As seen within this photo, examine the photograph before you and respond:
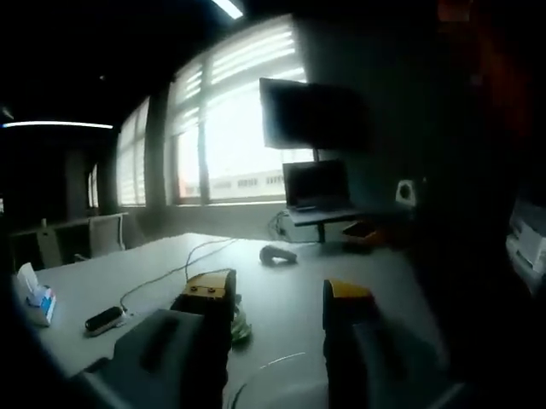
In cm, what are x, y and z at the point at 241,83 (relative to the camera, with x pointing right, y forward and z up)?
(-34.2, 144.9, 108.1)

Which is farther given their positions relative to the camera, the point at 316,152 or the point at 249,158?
the point at 249,158

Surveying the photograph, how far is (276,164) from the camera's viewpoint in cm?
139.2

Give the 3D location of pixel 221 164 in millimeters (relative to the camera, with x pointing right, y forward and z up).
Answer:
(-523, 1601, 304)

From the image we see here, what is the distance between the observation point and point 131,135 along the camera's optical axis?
2.447 m

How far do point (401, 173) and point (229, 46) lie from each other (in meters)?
2.139

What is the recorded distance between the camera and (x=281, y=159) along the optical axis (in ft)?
4.512

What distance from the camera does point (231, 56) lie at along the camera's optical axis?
4.855ft

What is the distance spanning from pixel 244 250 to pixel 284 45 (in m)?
1.729

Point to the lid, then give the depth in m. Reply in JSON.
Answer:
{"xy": [238, 322], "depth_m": 0.280}

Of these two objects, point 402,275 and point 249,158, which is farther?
point 249,158

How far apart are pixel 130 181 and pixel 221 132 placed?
2.287 m

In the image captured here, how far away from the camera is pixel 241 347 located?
21.8 centimetres

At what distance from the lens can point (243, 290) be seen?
1.370 ft

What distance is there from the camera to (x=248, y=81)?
1419mm

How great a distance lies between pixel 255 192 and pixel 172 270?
1.022 meters

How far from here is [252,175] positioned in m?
1.481

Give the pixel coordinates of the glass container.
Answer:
(266, 371)

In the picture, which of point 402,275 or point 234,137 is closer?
point 402,275
